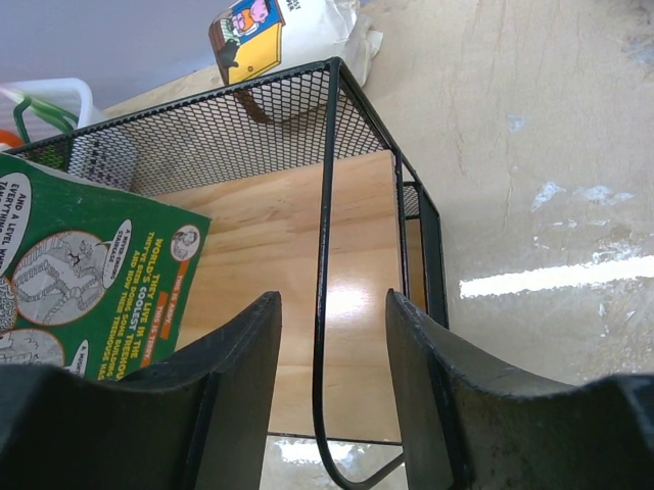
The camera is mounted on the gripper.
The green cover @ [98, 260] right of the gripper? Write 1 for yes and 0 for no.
0

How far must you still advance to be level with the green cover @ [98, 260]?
3.8 centimeters

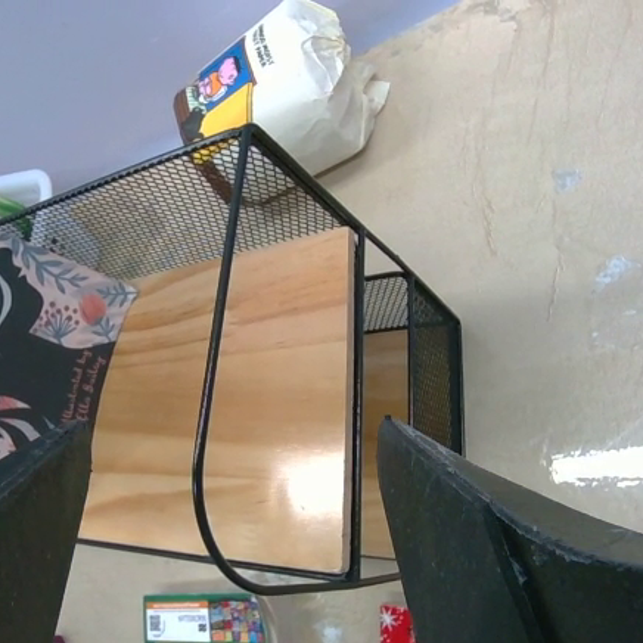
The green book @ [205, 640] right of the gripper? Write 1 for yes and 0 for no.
0

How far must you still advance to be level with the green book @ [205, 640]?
3.3 centimeters

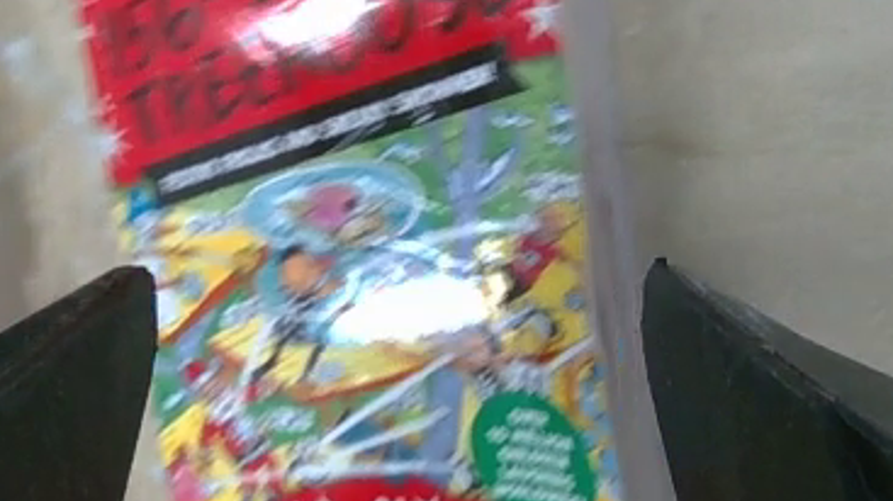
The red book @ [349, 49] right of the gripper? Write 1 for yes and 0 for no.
0

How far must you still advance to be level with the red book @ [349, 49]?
7.1 centimeters

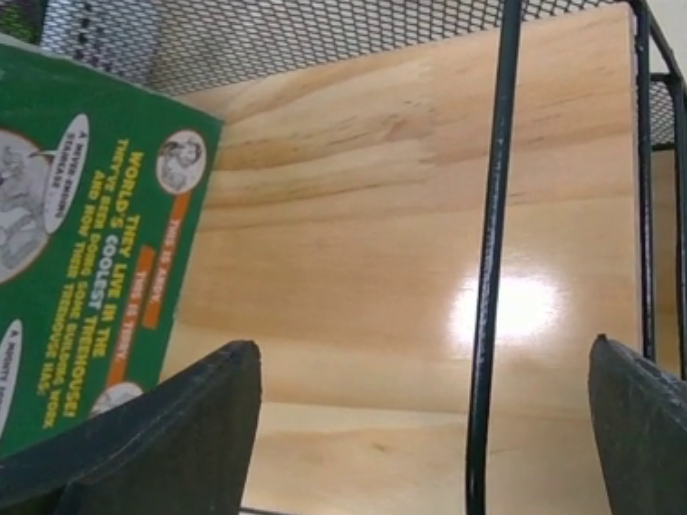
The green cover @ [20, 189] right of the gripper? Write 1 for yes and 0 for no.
0

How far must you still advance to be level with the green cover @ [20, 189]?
5.8 centimeters

